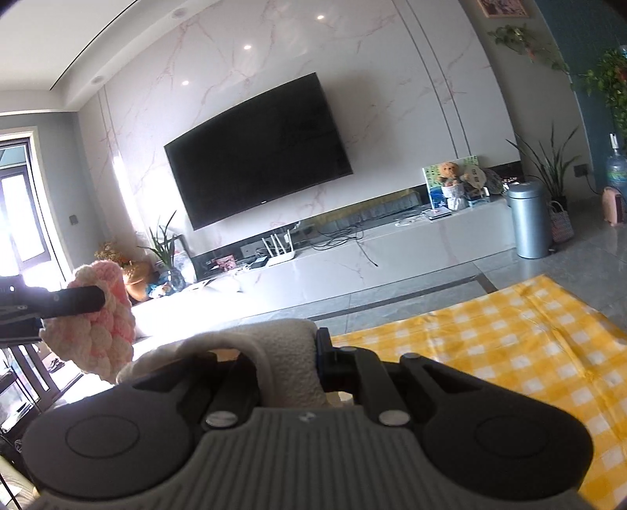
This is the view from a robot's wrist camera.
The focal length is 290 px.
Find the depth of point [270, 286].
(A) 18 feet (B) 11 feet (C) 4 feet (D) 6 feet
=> (D) 6 feet
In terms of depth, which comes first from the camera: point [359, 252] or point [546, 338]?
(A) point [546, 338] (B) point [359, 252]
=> (A) point [546, 338]
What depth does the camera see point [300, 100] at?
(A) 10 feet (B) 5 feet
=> (B) 5 feet
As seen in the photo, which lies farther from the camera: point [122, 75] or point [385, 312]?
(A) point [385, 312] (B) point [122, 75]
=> (B) point [122, 75]
